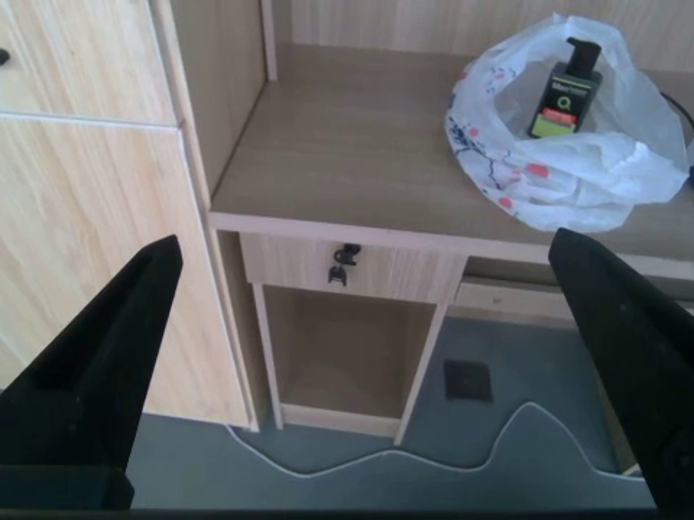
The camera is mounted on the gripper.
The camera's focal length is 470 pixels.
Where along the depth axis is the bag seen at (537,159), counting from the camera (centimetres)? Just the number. 51
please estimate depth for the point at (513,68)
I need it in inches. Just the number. 25
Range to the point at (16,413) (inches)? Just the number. 3
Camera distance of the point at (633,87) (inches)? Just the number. 24
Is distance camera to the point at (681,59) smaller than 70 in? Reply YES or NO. YES
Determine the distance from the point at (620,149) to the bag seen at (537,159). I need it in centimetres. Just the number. 7
